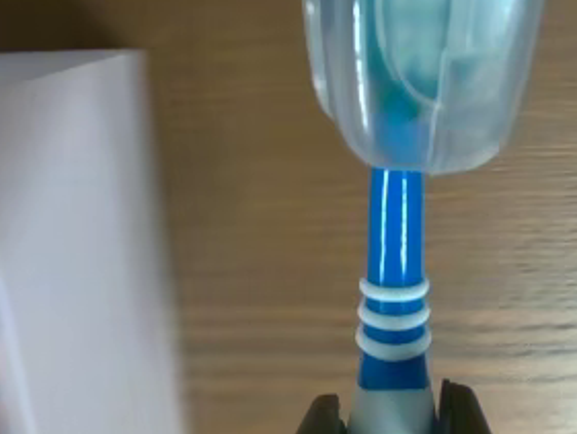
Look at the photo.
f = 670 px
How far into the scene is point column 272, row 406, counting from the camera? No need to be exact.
roughly 24 centimeters

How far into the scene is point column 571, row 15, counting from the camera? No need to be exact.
roughly 18 centimeters

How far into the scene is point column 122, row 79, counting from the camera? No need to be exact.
roughly 20 centimeters

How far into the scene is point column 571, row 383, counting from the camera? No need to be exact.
roughly 22 centimeters

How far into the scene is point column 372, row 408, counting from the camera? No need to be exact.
roughly 8 centimeters

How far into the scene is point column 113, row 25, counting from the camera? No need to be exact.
roughly 21 centimeters

